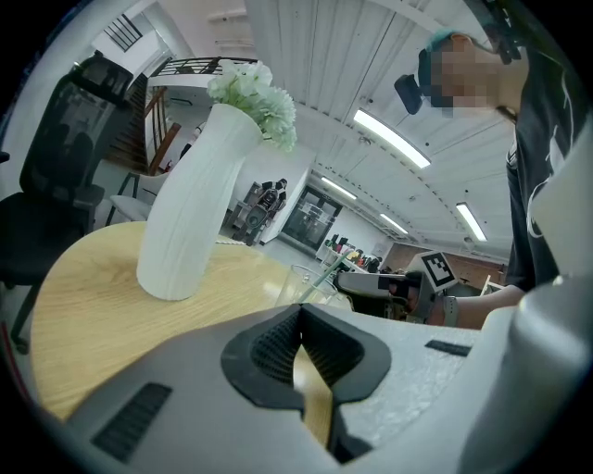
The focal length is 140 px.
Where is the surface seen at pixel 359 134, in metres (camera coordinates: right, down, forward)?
(1.129, -1.872, 2.117)

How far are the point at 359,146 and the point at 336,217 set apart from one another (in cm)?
267.4

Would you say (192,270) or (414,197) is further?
(414,197)

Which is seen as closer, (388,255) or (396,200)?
(396,200)

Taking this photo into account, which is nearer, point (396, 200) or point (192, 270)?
point (192, 270)

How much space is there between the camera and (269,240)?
3933 millimetres

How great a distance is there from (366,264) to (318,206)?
2.463 m

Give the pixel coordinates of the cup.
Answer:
[310, 283]

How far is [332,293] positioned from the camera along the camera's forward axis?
214 mm

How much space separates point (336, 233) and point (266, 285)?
15.625 ft

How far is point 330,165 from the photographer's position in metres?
3.796

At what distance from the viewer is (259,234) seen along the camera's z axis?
123.56 inches

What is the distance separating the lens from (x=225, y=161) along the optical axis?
13.4 centimetres

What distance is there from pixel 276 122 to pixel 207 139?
0.084 m

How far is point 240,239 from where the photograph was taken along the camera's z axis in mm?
2653

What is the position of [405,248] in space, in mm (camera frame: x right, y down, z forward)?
(4278, 486, 4808)

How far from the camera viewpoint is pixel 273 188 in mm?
2716

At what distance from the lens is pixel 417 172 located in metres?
2.055
